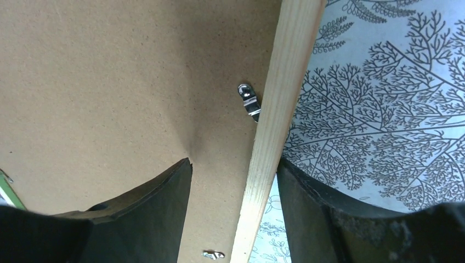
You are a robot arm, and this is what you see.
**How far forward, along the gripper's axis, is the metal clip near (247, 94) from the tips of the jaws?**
0.013 metres.

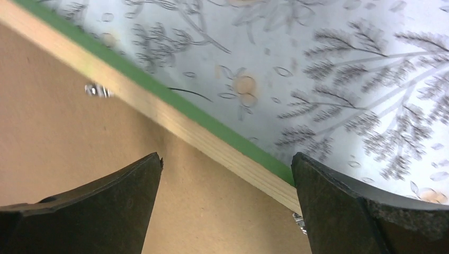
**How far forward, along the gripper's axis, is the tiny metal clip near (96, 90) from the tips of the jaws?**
0.045 metres.

